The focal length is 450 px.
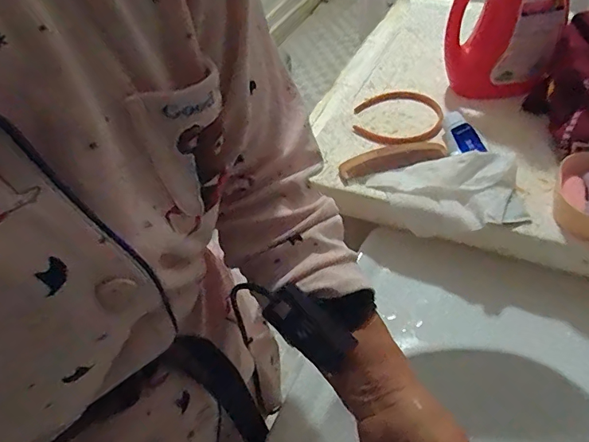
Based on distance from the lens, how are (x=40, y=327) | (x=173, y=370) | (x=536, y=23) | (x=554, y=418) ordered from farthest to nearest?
(x=536, y=23)
(x=554, y=418)
(x=173, y=370)
(x=40, y=327)

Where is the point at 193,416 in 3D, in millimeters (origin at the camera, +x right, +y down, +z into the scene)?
(-78, 155, 367)

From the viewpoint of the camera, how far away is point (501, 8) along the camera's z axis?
2.029 ft

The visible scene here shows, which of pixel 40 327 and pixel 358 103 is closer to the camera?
pixel 40 327

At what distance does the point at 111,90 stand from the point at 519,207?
1.597 ft

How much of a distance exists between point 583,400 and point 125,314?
48.7 cm

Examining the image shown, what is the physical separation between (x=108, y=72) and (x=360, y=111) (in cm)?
54.8

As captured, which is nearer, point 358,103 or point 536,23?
point 536,23

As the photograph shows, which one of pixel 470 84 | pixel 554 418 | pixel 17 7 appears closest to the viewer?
pixel 17 7

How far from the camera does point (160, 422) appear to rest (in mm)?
353

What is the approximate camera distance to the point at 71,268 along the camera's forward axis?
0.191m

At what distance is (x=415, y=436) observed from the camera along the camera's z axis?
0.314 m

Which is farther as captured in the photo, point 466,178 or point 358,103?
point 358,103

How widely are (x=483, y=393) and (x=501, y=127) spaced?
1.255ft

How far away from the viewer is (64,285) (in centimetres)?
19.1

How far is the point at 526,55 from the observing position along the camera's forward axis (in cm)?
65.0

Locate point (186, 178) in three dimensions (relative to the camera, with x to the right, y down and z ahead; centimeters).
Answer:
(-5.9, -2.4, 26.4)

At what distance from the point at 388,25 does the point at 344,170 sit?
0.465 meters

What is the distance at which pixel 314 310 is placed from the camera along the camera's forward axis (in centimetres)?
32.6

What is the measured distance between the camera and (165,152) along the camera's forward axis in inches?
9.80

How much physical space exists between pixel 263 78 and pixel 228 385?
0.838ft

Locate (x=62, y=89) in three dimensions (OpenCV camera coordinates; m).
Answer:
(-0.089, -0.051, 0.190)

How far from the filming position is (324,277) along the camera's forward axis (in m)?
0.349
